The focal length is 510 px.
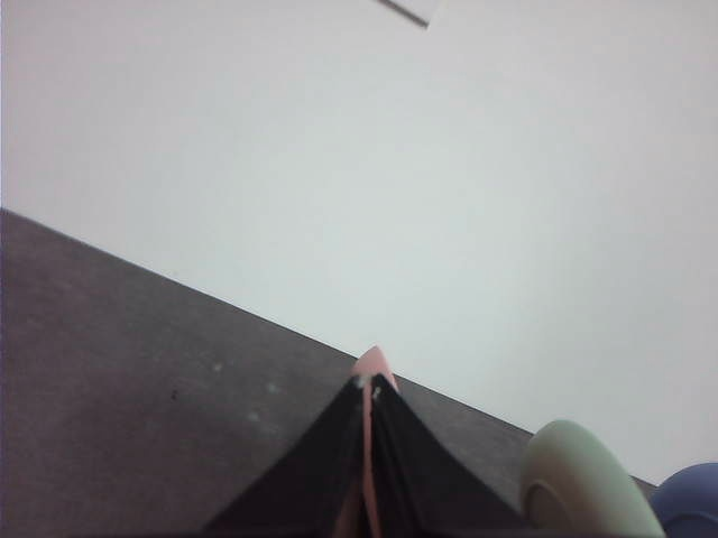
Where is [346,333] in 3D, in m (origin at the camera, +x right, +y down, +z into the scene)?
(-0.032, 0.097, 0.770)

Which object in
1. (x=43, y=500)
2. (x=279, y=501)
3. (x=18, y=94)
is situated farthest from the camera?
(x=18, y=94)

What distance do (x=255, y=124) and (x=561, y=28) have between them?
0.434 metres

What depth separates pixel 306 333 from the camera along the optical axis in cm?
76.2

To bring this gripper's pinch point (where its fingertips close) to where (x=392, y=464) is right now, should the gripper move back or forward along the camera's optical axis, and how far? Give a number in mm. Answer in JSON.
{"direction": "back", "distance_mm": 38}

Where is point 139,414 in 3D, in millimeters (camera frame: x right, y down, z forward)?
(-188, 119, 422)

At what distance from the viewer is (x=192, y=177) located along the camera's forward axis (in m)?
0.689

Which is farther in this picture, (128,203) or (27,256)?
(128,203)

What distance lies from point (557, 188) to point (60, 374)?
656 mm

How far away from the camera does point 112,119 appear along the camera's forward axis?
2.168ft

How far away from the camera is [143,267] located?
2.342 feet

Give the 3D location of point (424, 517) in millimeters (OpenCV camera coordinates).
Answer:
(8, 34, 69)

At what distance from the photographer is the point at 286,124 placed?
0.686 meters

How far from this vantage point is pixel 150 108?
66.2cm

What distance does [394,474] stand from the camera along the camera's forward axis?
0.274ft

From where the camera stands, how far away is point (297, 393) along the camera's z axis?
1.948 feet

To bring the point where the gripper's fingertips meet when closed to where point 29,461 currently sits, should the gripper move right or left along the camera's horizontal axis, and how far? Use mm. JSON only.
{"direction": "left", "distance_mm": 217}

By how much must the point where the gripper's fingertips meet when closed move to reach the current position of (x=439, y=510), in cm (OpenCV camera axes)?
(0.9, 0.4, -5.2)

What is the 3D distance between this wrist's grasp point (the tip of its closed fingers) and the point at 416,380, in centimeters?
69.8

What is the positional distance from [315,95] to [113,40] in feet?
0.842

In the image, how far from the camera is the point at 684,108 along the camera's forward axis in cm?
73.9

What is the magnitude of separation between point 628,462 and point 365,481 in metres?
0.946

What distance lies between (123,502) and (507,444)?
0.587 meters

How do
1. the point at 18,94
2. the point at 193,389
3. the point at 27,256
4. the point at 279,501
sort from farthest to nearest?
the point at 18,94 > the point at 27,256 > the point at 193,389 > the point at 279,501

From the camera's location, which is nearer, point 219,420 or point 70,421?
point 70,421

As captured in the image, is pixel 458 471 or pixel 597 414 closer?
pixel 458 471

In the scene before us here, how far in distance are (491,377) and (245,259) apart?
1.400ft
